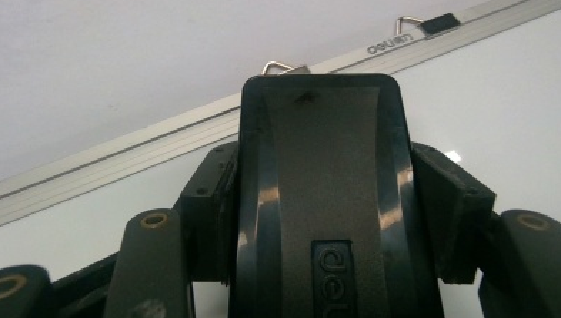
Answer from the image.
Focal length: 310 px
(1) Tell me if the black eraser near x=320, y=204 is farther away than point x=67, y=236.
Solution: nope
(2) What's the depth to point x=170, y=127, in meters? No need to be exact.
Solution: 0.12m
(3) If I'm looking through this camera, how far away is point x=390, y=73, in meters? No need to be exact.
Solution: 0.13m
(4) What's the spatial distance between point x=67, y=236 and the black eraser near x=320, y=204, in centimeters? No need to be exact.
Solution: 9cm
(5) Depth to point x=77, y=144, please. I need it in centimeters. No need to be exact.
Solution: 14cm
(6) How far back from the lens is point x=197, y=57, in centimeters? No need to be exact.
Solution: 15cm
